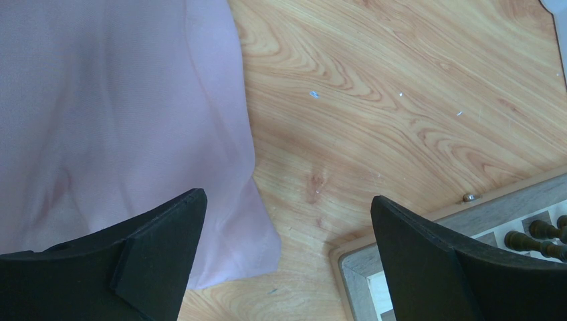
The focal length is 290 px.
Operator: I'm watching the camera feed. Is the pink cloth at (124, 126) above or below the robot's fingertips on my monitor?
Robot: In the frame, the pink cloth at (124, 126) is above the robot's fingertips.
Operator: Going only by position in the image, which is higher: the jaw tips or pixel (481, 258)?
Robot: The jaw tips are higher in the image.
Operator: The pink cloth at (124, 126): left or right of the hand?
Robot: Left, I think.
